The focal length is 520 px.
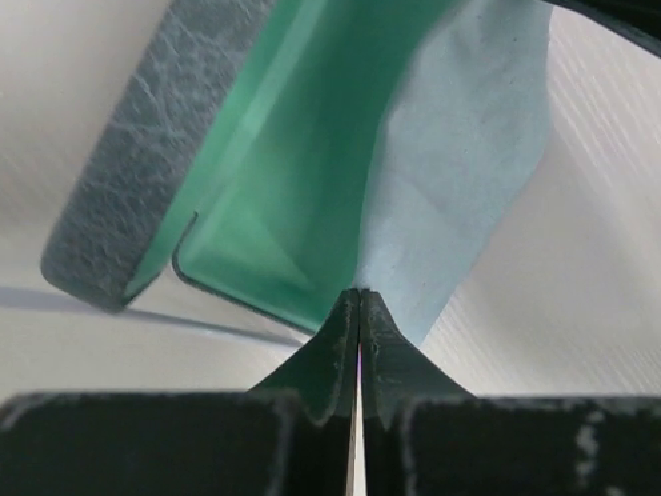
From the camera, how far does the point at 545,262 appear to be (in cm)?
20.7

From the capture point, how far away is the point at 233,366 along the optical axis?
0.187 m

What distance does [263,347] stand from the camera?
18.8cm

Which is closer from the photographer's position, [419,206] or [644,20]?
[644,20]

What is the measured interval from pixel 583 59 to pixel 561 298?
9.7 centimetres

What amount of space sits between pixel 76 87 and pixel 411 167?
10.9cm

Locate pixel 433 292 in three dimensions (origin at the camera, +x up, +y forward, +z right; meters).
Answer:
(-0.016, 0.188, 0.038)

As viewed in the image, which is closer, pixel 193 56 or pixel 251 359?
pixel 193 56

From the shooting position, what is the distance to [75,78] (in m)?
0.168

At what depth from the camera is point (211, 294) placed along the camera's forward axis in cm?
17.2

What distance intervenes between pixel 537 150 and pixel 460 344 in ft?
0.270

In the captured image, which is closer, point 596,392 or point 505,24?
point 505,24

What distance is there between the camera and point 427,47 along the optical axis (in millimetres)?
158

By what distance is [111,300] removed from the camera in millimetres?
100

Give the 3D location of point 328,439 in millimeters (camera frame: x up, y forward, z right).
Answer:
(-16, 45, 0)

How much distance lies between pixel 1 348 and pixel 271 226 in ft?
0.306

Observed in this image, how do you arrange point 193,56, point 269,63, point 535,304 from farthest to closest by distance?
1. point 535,304
2. point 269,63
3. point 193,56

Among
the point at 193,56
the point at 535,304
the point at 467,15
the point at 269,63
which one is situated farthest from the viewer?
the point at 535,304

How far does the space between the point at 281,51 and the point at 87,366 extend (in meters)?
0.124

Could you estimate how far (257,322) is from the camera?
18.7 centimetres

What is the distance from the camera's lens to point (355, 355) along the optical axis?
10.0 centimetres

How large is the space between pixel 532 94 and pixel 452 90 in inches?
1.51

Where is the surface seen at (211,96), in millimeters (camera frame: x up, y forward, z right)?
(29, 99, -22)
